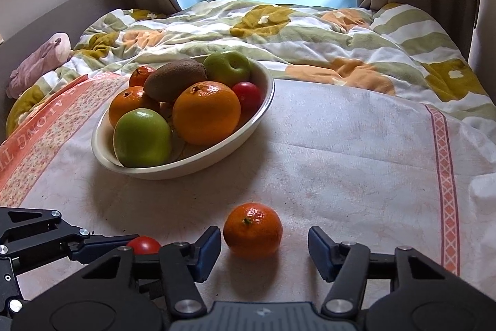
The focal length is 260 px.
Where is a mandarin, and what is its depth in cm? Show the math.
Position in the image: (253, 229)
Opposite edges: (223, 227), (282, 234)
Size in the image = sqrt((282 - 223)^2 + (234 - 227)^2) = 59 px
Real size ≈ 3.6 cm
Distance = focal length * real size / size in the image = 260 * 3.6 / 59 = 15.9 cm
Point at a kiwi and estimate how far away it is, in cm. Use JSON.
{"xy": [175, 79], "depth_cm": 21.9}
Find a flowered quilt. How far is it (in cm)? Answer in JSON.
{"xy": [293, 38], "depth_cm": 71.3}
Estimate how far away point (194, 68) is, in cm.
22.3
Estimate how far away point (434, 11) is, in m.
0.812
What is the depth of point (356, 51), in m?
0.652
